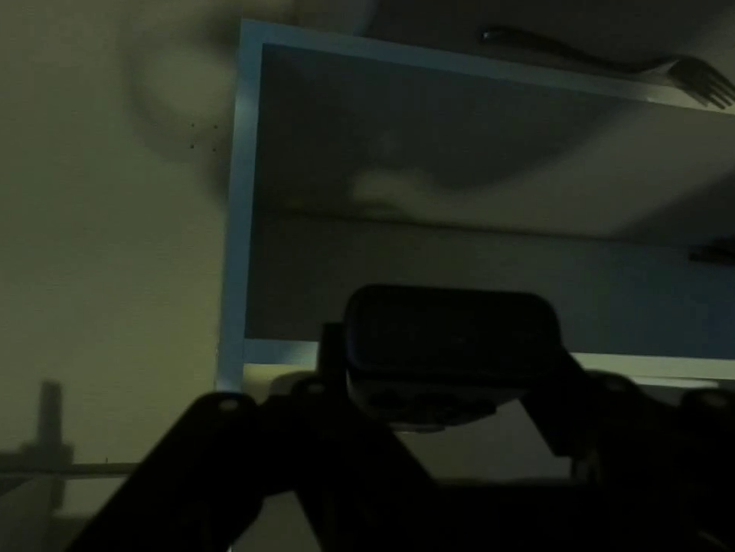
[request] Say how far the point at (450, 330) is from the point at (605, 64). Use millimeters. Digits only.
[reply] 297
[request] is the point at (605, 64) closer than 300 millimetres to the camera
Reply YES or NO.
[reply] NO
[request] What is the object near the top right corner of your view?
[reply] a fork
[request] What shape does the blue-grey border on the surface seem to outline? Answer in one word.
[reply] rectangle
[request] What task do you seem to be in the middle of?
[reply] unclear, perhaps handling cutlery
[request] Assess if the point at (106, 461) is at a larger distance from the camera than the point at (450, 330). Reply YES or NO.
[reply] YES
